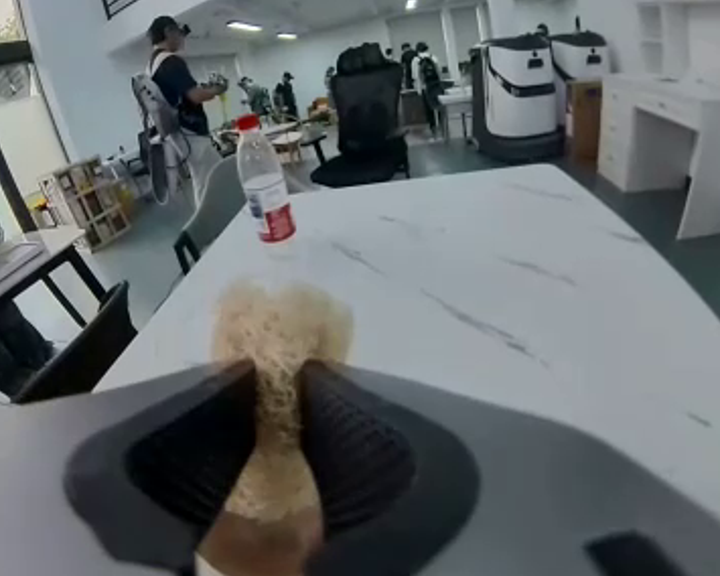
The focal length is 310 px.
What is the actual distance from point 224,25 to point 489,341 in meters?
5.72

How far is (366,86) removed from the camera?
1637 millimetres

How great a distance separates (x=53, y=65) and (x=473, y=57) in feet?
15.87

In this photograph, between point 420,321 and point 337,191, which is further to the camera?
point 337,191

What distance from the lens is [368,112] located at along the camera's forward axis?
170.7cm

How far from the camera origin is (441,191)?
0.57 meters

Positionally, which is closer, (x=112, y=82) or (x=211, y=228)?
(x=211, y=228)

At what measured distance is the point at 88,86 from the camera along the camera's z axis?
240.7 centimetres

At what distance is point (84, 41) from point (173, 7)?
4.831 feet

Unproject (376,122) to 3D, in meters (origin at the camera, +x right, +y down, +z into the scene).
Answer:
(0.136, -0.992, 1.714)

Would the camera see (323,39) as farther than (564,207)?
Yes

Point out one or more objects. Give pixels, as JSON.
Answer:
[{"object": "pale loofah scrubber", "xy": [280, 329]}]

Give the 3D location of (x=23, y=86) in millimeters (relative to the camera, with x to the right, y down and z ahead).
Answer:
(-4053, -2268, 1743)

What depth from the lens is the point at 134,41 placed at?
8.242ft

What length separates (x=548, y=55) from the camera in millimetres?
1914

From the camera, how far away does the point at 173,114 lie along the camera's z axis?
141.2cm

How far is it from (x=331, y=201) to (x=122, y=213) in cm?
304.3

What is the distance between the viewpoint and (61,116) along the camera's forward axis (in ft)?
7.26
